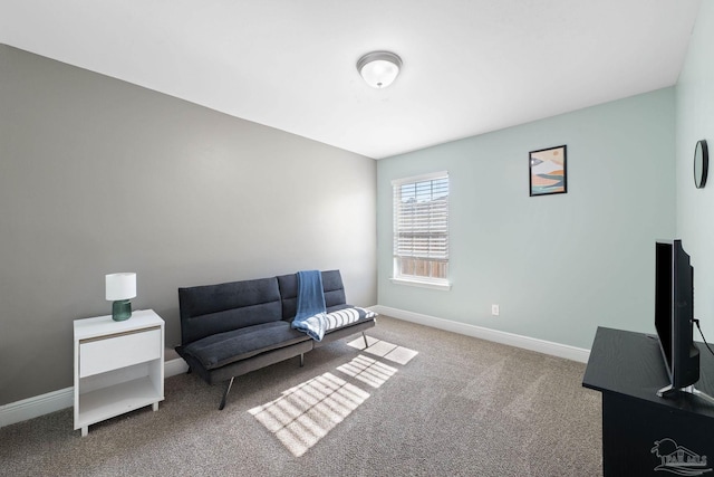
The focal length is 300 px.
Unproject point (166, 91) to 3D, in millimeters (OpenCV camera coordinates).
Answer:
(-1686, -1305, 2646)

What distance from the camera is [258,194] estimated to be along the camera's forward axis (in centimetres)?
335

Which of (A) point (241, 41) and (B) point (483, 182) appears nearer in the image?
(A) point (241, 41)

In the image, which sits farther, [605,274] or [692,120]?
[605,274]

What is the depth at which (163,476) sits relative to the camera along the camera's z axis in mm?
1589

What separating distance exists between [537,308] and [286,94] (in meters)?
3.36

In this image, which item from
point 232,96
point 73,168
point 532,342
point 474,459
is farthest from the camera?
point 532,342

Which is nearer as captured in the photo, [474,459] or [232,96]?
[474,459]

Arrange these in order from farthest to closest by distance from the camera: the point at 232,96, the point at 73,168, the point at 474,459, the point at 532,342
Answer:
the point at 532,342
the point at 232,96
the point at 73,168
the point at 474,459

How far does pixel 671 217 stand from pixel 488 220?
5.01 feet

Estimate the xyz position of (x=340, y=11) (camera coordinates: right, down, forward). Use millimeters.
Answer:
(-93, -1304, 1719)

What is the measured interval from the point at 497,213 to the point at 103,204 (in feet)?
12.7

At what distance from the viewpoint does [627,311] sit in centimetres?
273

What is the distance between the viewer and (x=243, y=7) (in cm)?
169

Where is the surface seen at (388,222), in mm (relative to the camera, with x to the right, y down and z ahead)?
(498, -245, 4680)

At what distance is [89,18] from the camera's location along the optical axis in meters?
1.78

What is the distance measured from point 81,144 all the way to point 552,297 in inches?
176

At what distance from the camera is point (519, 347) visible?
3.35 m

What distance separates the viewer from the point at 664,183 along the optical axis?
255 cm

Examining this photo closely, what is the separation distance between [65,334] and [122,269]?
0.57 metres

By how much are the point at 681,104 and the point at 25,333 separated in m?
5.08

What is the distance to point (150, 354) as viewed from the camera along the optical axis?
2.15m

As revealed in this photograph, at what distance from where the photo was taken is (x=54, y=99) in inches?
86.2
